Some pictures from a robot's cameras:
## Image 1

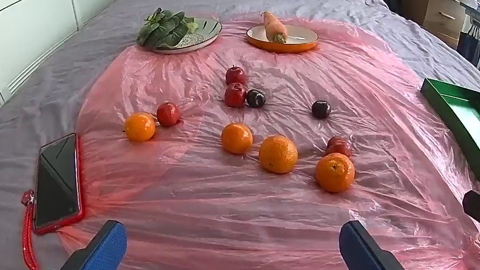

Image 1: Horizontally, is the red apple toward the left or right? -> Left
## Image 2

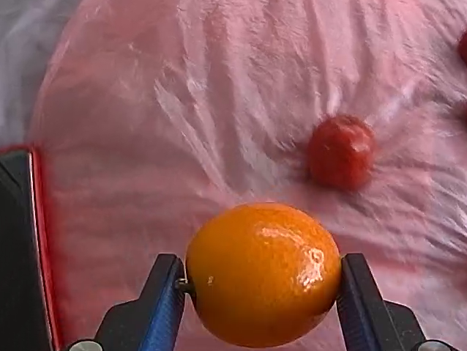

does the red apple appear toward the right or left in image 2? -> Right
